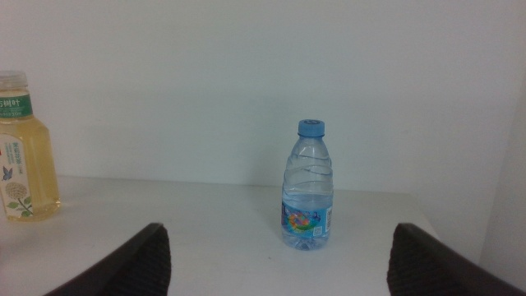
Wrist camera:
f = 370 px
What is the depth gap between the gripper fingertips and the bottle at (307,177), along the approach direction only? Give it in inches.
Approx. 12.4 inches

Checking alignment with the bottle at (307,177): does the arm go left or right?
Right

